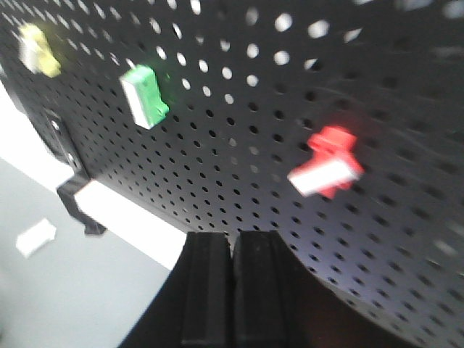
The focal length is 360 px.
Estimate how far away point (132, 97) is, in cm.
24.0
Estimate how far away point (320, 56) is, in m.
0.171
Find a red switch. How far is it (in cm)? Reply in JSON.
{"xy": [328, 165], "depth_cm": 18.8}
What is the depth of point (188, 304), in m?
0.078
